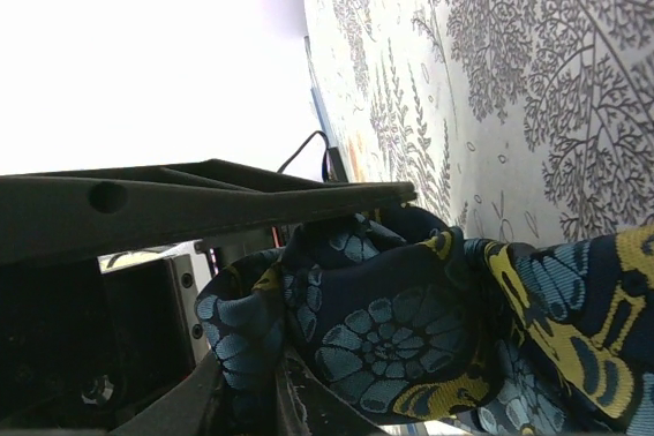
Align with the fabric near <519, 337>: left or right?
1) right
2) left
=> 1)
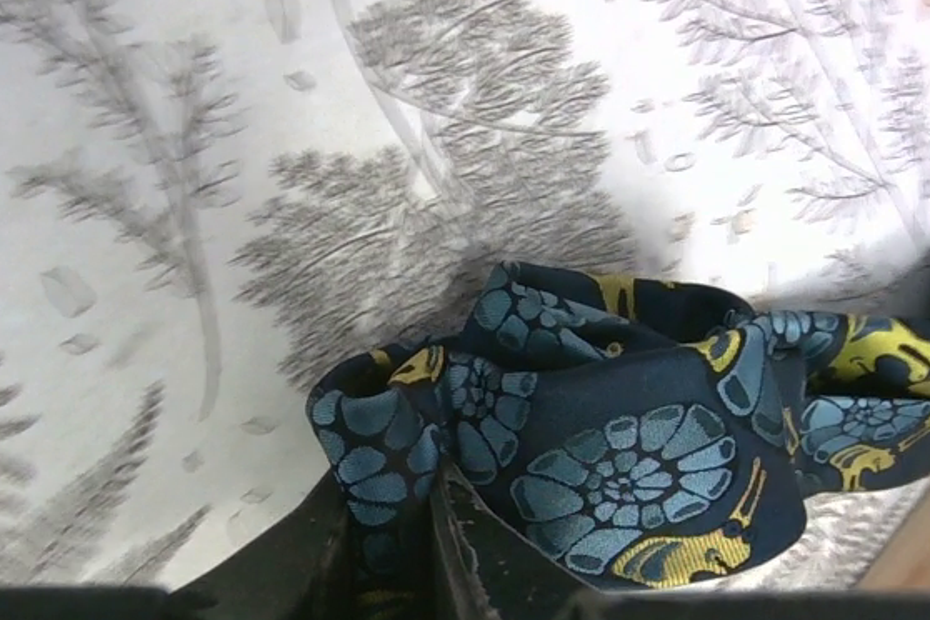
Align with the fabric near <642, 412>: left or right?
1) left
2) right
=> 2)
